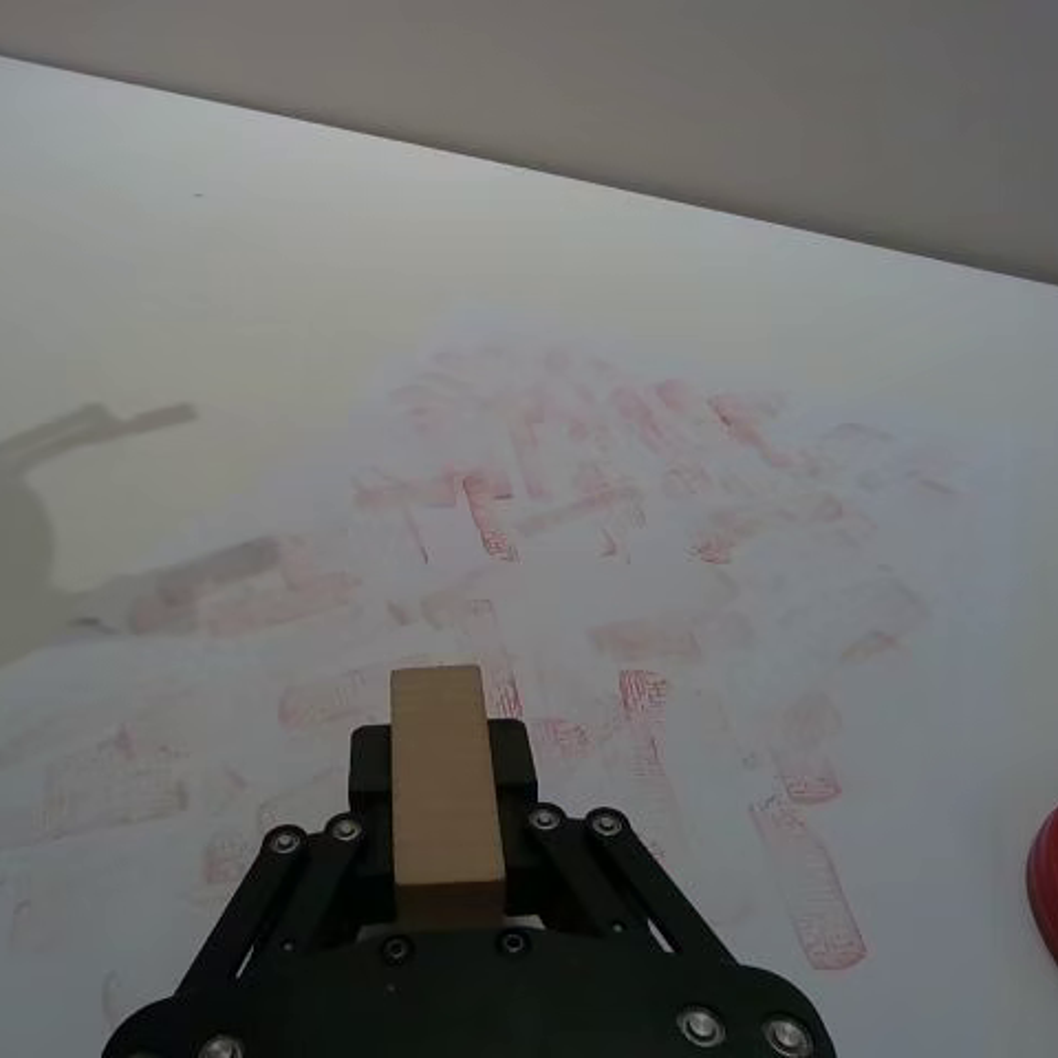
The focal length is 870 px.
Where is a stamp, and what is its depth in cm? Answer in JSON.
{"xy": [441, 794], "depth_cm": 14.7}
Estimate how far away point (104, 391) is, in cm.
30.6
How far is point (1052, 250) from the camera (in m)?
0.369
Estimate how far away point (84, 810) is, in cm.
17.9
